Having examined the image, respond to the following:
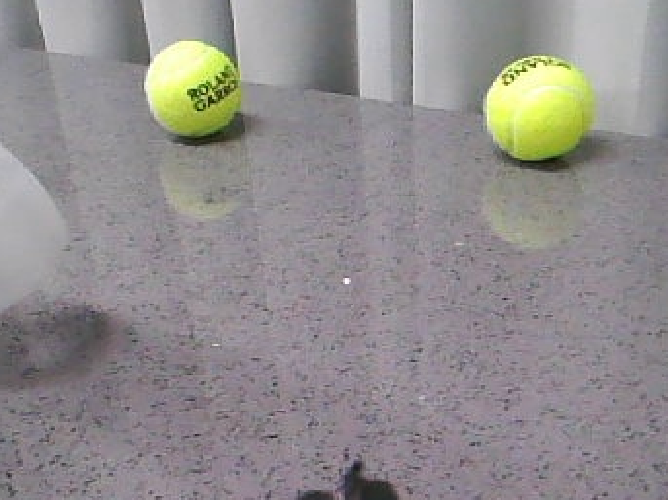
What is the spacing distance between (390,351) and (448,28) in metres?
0.344

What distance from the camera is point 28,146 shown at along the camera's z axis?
70.3 centimetres

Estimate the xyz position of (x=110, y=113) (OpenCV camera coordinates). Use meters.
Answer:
(-0.176, -0.107, 0.760)

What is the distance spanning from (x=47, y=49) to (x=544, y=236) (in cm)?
60.7

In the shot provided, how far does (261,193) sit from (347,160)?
0.245 ft

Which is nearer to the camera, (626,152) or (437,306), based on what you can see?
(437,306)

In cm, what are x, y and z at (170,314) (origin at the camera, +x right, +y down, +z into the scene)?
(-8.4, 3.3, 49.1)

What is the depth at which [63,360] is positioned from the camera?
45.6 centimetres

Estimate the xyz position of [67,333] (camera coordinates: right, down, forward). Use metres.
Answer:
(-0.133, 0.042, 0.478)

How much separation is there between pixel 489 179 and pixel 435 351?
0.661ft

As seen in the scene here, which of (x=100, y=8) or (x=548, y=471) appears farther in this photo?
(x=100, y=8)

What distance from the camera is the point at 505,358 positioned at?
44.1 cm

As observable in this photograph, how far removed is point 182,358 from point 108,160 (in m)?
0.265

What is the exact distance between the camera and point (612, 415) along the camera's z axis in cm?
40.2

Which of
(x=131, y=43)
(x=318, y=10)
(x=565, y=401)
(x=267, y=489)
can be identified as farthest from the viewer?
(x=131, y=43)

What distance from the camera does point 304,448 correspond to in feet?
1.282

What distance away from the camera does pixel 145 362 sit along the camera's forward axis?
452 mm

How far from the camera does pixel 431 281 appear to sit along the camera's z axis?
508 mm

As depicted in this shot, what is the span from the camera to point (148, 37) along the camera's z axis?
87.9 centimetres

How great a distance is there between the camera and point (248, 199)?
61.0 cm

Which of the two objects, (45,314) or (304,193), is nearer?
(45,314)

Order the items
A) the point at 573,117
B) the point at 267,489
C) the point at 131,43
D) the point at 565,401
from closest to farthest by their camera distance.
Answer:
the point at 267,489 → the point at 565,401 → the point at 573,117 → the point at 131,43

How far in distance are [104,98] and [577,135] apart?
1.272 feet
